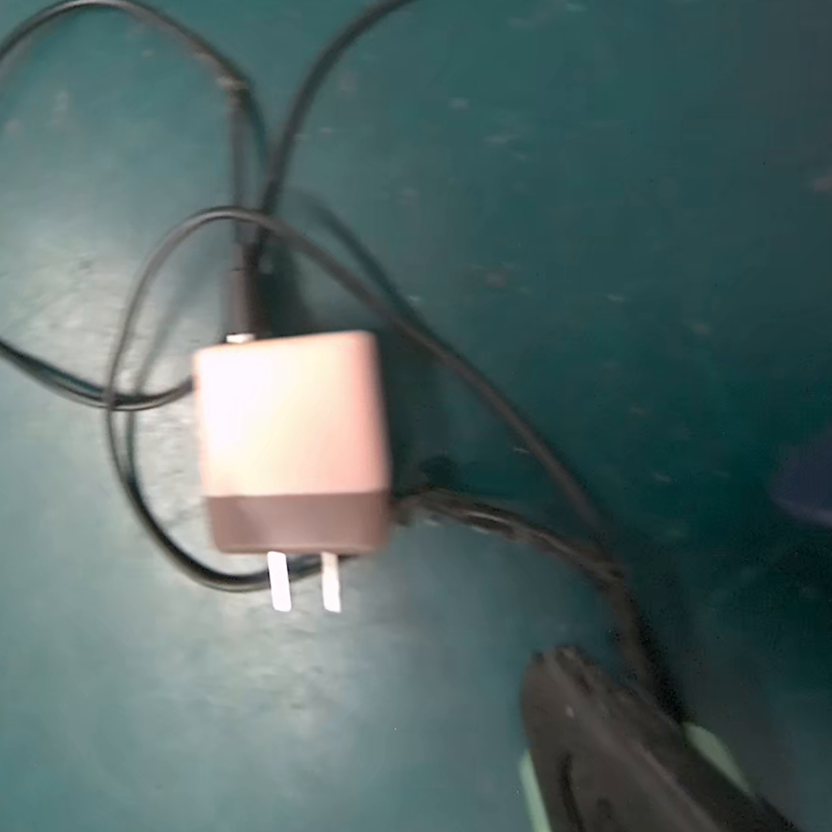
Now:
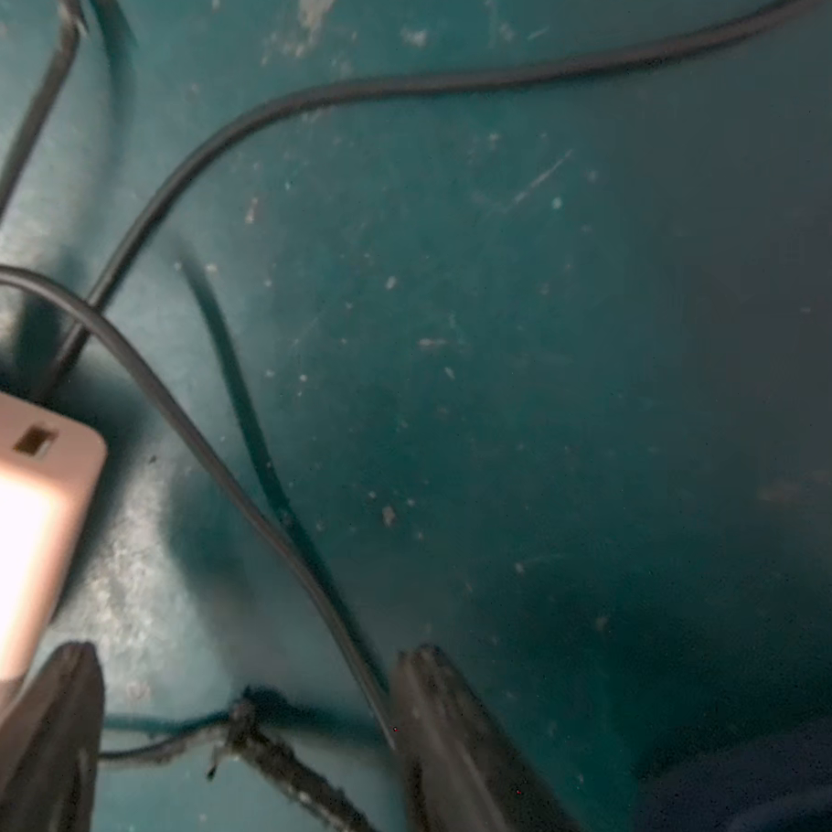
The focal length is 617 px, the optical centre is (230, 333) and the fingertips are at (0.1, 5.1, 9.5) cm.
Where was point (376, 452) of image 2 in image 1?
[475, 233]
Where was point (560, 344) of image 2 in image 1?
[604, 109]
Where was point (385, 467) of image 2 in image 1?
[484, 243]
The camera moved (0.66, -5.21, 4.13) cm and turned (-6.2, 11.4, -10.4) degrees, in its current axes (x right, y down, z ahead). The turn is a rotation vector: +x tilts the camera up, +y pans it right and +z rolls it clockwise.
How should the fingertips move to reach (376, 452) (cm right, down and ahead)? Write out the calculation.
Same point in image 1: (475, 233)
Lens distortion: small
With the camera's turn undone = (475, 233) rotated by (6.2, -11.4, 10.4) degrees = (364, 205)
Parallax in y = 205 − 452 = -247 px
Pixels from centre = 205 − 333 = -128 px
Depth = (focal length × move down − pixels from centre × move ahead) ÷ parallax = (617 × (-5.21) − (-128) × 4.13) ÷ (-247) = (-3214.57 − (-528.64)) ÷ (-247) = -2685.93 ÷ (-247) = 10.9 cm
Right of the camera = (x − centre x) × depth ÷ focal length = (376 − 230) × 10.9 ÷ 617 = 2.6 cm
Down from the camera = (y − centre y) × depth ÷ focal length = (452 − 333) × 10.9 ÷ 617 = 2.1 cm
Offset = (right, down, depth) − fingertips = (2.6, 2.1, 10.9) − (0.1, 5.1, 9.5) = (2.5, -3.0, 1.4) cm
Between the fingers? no
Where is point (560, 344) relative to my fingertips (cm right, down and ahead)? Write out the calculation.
Same point in image 1: (604, 109)
Lens distortion: small, but non-square pixels can throw off triangulation
Depth by eye ≈ 11.2 cm
Right of the camera = (x − centre x) × depth ÷ focal length = (560 − 230) × 11.2 ÷ 617 = 6.0 cm
Down from the camera = (y − centre y) × depth ÷ focal length = (344 − 333) × 11.2 ÷ 617 = 0.2 cm
Offset = (right, down, depth) − fingertips = (6.0, 0.2, 11.2) − (0.1, 5.1, 9.5) = (5.9, -4.9, 1.7) cm
Between the fingers? no
